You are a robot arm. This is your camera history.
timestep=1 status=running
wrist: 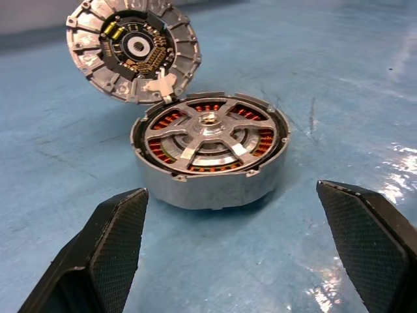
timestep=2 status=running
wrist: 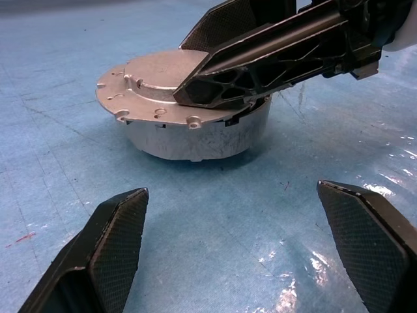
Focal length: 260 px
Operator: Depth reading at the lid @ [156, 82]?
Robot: It's about 12.9 cm away.
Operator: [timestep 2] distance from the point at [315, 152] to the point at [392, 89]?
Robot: Best guess: 13.7 cm.
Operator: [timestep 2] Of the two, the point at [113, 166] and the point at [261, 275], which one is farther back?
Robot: I'd go with the point at [113, 166].
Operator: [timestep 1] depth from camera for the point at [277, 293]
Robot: The point at [277, 293] sits about 11.1 cm away.
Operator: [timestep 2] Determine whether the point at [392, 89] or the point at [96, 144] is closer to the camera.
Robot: I'd say the point at [96, 144].
